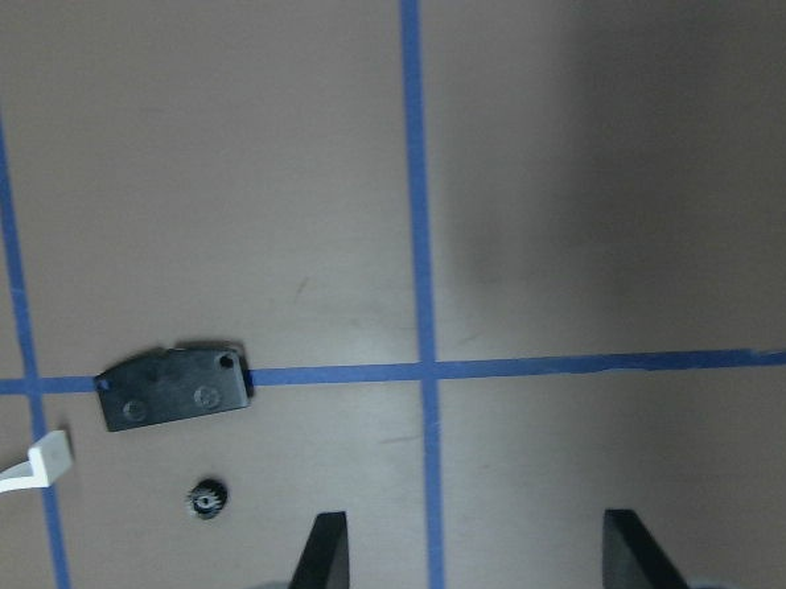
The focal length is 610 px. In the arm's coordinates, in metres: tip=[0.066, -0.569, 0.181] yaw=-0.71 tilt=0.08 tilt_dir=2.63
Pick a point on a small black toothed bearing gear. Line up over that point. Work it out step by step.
Small black toothed bearing gear: pixel (206, 498)
Going straight down, the gripper lands at: (475, 377)
Gap right in the image ~ -0.163 m
Gap up in the image ~ -0.073 m
Image right, in the arm's axes = (cos(yaw), sin(yaw)) = (cos(-0.71), sin(-0.71)) = (0.758, -0.652)
Image up, in the arm's axes = (-sin(yaw), cos(yaw)) = (0.652, 0.758)
Move = gap right * image right + gap up * image up = -0.163 * (0.758, -0.652) + (-0.073) * (0.652, 0.758) = (-0.171, 0.051) m
Target = tip + move = (0.066, -0.569) + (-0.171, 0.051) = (-0.105, -0.518) m
Length of the move = sqrt((-0.171)**2 + 0.051**2) = 0.178 m
Lined up to begin with (within 0.02 m)? 0.178 >= 0.02, so no
